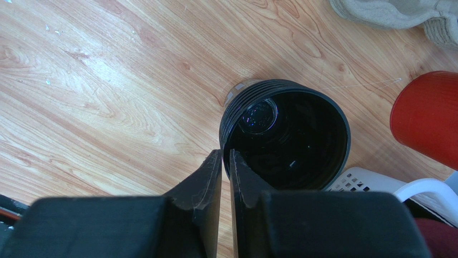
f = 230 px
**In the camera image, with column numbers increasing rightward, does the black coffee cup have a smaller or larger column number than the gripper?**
Larger

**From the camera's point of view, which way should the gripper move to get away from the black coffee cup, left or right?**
Left

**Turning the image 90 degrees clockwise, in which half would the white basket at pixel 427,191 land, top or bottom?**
Bottom

